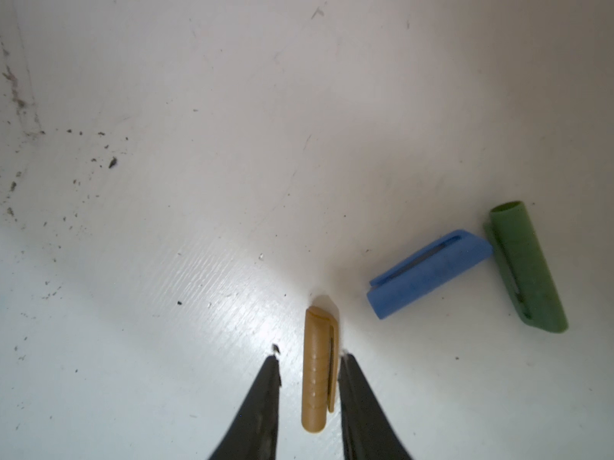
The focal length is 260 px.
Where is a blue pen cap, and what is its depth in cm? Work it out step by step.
Position in the image: (454, 253)
Endpoints: (370, 303), (480, 238)
Size in pixels = sqrt((480 - 370)^2 + (303 - 238)^2) = 128 px
Real size: about 5.6 cm
Distance = focal length * real size / size in pixels = 260 * 5.6 / 128 = 11.4 cm
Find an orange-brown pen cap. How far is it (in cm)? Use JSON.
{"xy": [321, 324], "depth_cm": 12.4}
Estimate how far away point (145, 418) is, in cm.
14.9
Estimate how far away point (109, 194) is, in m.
0.137
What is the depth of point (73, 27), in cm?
13.0
